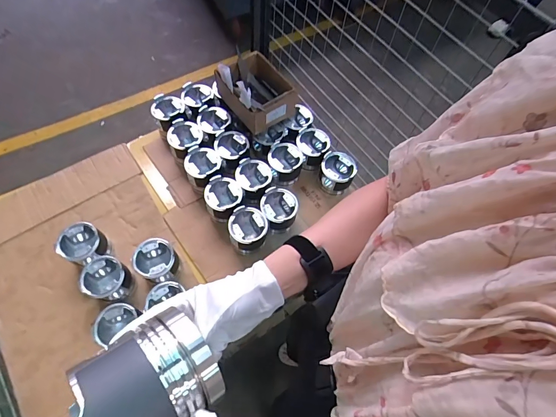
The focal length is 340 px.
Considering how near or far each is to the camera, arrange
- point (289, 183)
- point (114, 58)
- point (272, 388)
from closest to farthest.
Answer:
point (289, 183) < point (272, 388) < point (114, 58)

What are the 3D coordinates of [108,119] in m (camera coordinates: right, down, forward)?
(-0.926, -0.489, 1.883)

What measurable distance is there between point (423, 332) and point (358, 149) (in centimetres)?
76.3

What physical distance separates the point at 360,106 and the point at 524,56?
609 millimetres

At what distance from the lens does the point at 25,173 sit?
5.372 feet

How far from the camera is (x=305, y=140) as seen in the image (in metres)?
1.015

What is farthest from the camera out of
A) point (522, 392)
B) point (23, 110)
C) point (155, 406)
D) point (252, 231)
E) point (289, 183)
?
point (23, 110)

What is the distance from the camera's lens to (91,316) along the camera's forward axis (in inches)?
33.53

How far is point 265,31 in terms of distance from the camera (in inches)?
41.06

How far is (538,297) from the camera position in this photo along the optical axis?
0.613 feet

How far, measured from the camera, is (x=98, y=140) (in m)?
1.831

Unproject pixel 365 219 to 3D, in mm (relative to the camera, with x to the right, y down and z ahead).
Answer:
(110, 14, 431)

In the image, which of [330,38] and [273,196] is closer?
[330,38]

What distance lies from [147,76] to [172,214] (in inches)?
58.17

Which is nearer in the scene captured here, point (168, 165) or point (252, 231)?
point (252, 231)

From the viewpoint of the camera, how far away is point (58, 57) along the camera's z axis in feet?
6.288

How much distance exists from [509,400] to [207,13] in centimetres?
226.9

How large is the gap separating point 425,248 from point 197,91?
101.3cm

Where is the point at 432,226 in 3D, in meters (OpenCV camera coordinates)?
(0.118, 0.014, 0.262)

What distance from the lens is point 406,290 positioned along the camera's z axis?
250 mm

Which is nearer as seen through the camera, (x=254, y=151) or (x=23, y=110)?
(x=254, y=151)

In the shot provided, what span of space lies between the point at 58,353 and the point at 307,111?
3.020 ft

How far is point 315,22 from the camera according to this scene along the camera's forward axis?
2.771 feet
